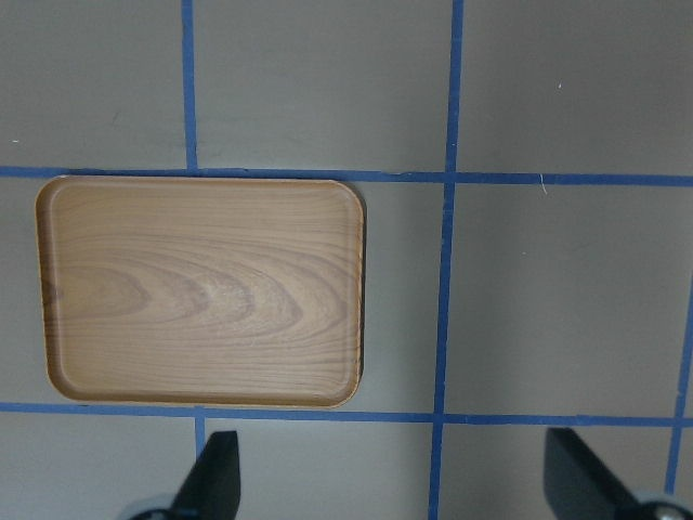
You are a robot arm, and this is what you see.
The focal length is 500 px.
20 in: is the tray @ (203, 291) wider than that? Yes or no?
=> No.
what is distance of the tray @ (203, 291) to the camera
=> Around 49.0 cm.
